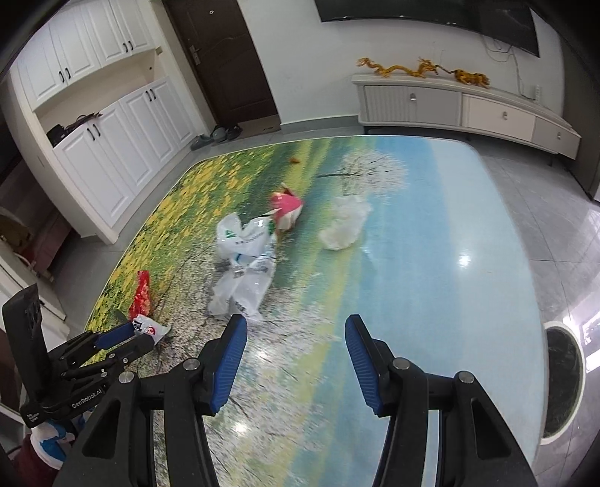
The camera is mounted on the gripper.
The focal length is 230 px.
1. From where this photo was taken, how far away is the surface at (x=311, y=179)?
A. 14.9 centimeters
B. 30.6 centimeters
B.
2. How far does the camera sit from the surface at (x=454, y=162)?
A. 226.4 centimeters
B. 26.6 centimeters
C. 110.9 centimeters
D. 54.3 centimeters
B.
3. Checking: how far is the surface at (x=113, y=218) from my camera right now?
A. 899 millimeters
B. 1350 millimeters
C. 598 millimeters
B.
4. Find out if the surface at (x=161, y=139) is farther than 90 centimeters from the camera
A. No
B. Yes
B.
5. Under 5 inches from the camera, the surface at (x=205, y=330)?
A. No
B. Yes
A.
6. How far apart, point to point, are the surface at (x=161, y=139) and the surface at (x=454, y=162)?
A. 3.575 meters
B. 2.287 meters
B.
